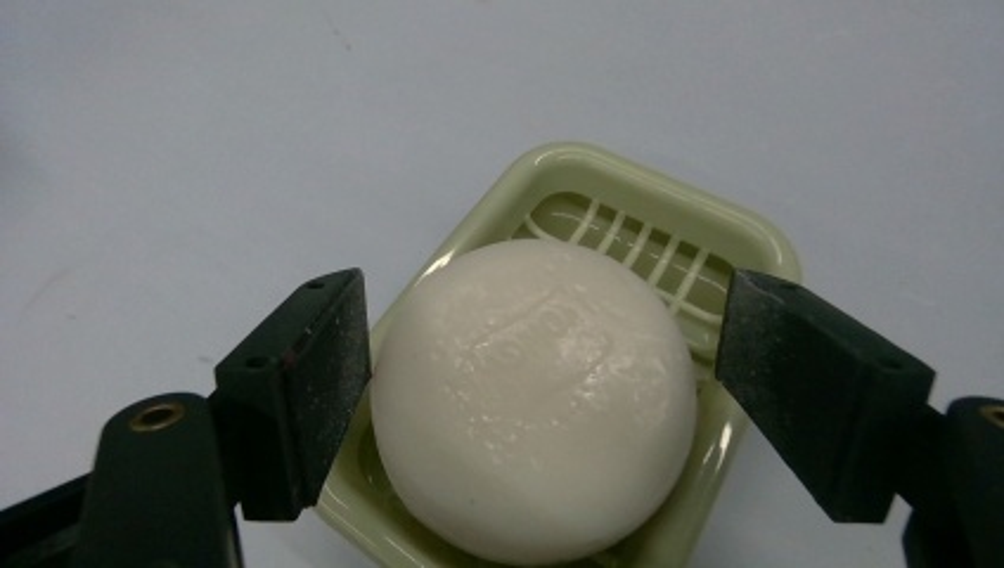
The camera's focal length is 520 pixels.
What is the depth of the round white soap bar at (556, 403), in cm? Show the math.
Real size ≈ 6.0 cm
Opposite edges: (372, 403), (694, 403)
Size in pixels = 694 - 372 = 322 px
Distance from the camera = focal length · real size / size in pixels = 520 · 6.0 / 322 = 9.7 cm
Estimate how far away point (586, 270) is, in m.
0.109
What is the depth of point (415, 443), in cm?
9.6
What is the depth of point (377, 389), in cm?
9.0
